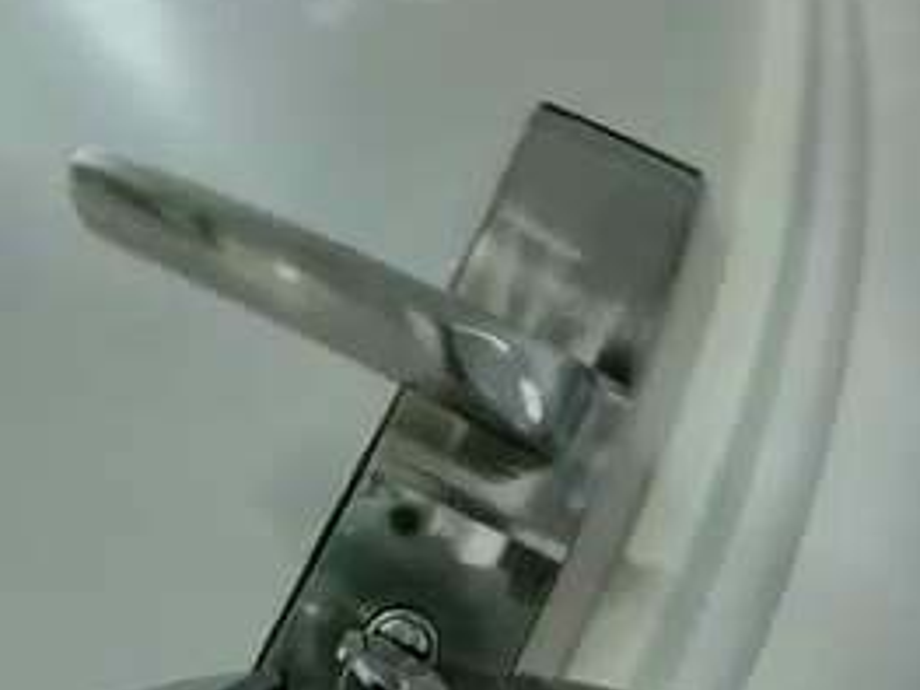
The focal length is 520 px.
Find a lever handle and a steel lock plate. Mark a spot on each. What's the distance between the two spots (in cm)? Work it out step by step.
Lever handle: pixel (264, 271), depth: about 10.4 cm
Steel lock plate: pixel (585, 246), depth: about 17.1 cm
Gap in the image plane: about 9.7 cm
Depth gap = 17.1 - 10.4 = 6.7 cm
Straight-line distance = sqrt(gap in the image plane^2 + depth gap^2) = sqrt(9.7^2 + 6.7^2) = 11.8 cm
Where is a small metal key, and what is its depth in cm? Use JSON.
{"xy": [390, 667], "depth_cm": 14.1}
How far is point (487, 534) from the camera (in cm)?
14.6
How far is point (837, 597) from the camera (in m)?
0.112
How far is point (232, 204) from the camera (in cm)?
10.4
